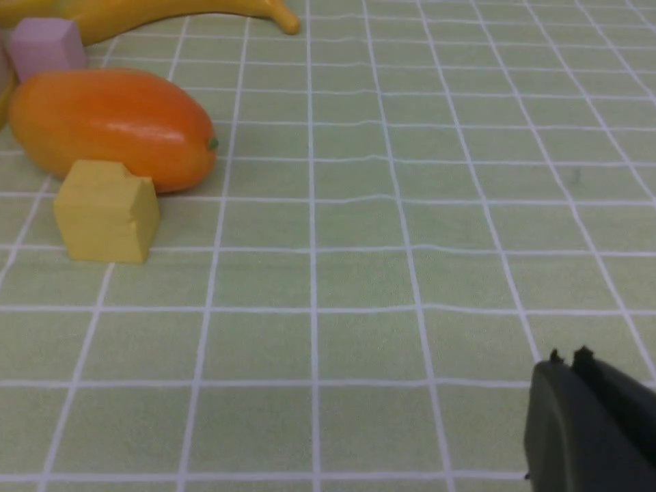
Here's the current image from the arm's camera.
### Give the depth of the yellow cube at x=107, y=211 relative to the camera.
It's roughly 28.3 cm from the lens.

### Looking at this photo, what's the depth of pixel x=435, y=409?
Around 25.2 cm.

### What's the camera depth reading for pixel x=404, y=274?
Roughly 30.7 cm.

